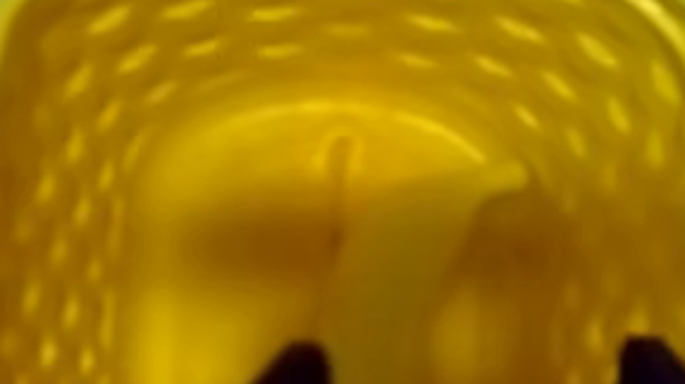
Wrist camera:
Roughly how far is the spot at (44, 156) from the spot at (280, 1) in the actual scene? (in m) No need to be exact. Around 0.07 m.
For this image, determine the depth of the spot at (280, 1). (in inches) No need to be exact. Around 10 in.
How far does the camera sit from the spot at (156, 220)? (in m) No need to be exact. Around 0.28 m.
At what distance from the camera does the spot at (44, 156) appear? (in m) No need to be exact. Around 0.22 m.
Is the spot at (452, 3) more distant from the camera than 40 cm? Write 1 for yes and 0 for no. 0
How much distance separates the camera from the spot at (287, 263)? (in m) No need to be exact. Around 0.29 m.
